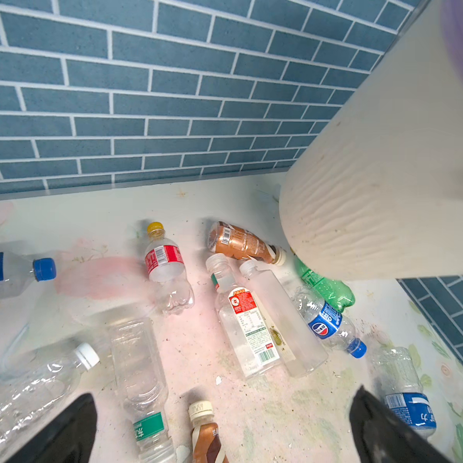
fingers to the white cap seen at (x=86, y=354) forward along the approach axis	18.8 centimeters
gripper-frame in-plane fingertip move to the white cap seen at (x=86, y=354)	left: 17.2 centimeters, down: 17.3 centimeters
